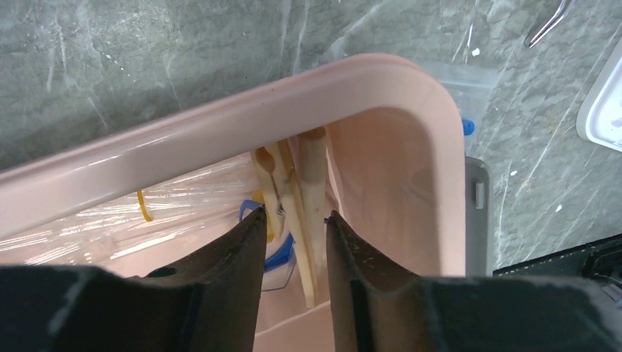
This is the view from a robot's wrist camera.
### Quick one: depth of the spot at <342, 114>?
About 8.2 cm

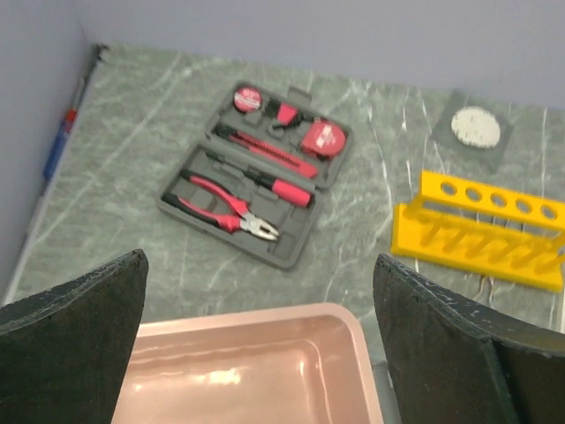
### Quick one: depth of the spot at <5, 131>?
About 44.8 cm

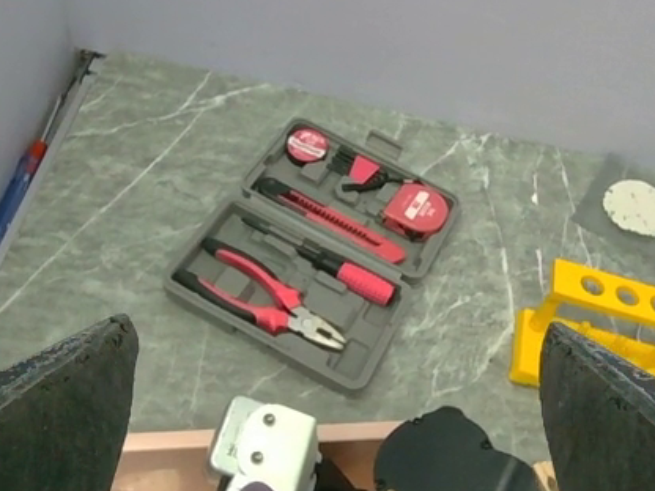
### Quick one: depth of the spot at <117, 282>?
About 61.6 cm

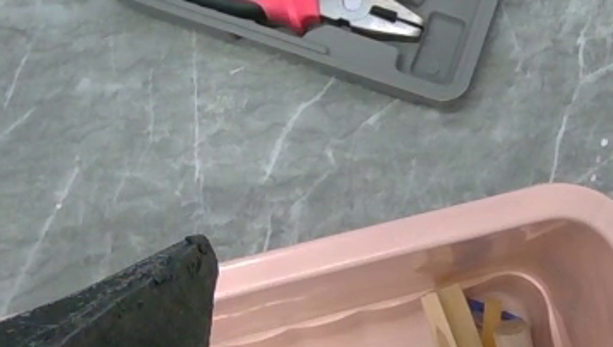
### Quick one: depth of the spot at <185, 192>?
About 39.4 cm

